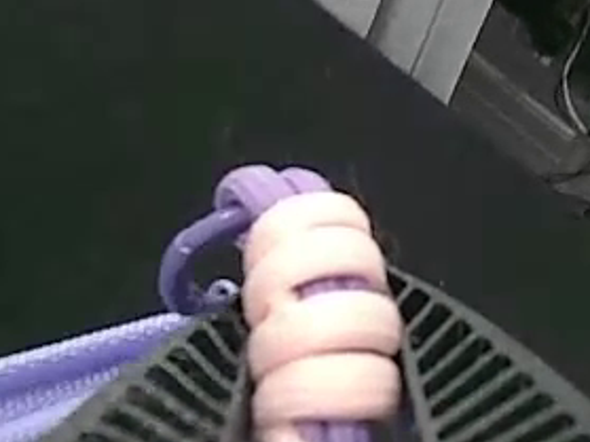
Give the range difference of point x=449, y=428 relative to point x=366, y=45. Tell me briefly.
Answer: Close to -43.0 cm.
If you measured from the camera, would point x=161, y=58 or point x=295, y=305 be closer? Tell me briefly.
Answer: Pretty sure it's point x=295, y=305.
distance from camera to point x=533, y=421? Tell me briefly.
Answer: Its depth is about 9.9 cm.
